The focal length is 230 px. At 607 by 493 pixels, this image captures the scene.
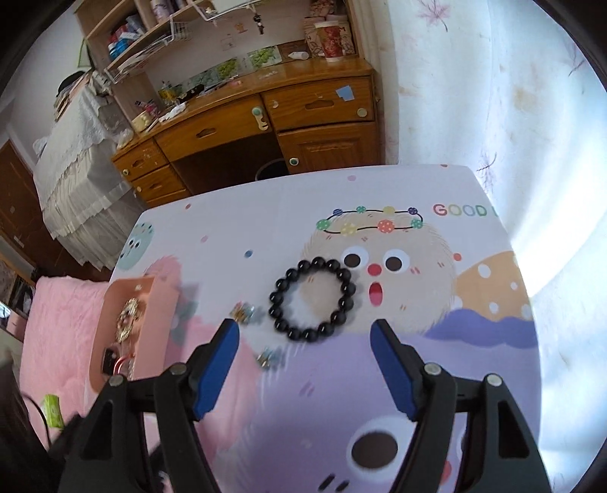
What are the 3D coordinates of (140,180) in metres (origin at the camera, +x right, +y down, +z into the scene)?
(-0.815, -0.402, 0.886)

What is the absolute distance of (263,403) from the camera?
18.9cm

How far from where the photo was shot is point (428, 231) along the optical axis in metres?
0.24

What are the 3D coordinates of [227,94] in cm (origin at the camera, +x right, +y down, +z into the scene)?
(-26.0, -56.3, 60.0)

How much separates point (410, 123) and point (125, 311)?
568 mm

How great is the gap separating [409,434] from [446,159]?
16.58 inches

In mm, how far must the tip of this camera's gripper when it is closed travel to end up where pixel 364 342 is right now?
97

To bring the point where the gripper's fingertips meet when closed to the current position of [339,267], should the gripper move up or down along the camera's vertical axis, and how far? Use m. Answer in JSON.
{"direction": "up", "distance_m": 0.031}

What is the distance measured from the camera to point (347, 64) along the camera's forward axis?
1.759 feet

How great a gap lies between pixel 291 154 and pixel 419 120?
1.780 ft

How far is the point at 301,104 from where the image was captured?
1.965 ft

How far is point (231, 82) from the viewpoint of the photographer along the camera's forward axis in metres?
0.72

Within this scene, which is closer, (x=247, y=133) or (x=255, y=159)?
(x=247, y=133)

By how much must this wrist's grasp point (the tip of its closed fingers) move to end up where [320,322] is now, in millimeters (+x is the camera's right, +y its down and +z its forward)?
(14, 23, 91)

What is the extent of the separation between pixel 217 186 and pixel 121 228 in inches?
24.50

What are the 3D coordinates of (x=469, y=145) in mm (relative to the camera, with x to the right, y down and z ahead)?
(262, -184, 265)

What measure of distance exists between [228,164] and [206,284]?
3.430 ft

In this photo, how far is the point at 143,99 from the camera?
2.686 feet

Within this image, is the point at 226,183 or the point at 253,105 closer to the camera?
the point at 253,105

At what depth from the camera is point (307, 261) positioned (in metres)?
0.25

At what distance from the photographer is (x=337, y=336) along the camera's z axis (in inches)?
8.23

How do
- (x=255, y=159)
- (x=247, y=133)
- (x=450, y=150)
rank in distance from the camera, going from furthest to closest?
(x=255, y=159)
(x=247, y=133)
(x=450, y=150)

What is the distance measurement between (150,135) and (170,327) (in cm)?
85.5

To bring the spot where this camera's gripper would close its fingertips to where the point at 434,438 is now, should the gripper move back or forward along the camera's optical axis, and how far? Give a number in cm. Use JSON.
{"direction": "back", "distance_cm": 8.8}

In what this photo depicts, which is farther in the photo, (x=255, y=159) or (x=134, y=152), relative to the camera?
(x=255, y=159)

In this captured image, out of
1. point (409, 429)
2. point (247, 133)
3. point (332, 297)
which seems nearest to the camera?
point (409, 429)

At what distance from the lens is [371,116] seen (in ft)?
1.98
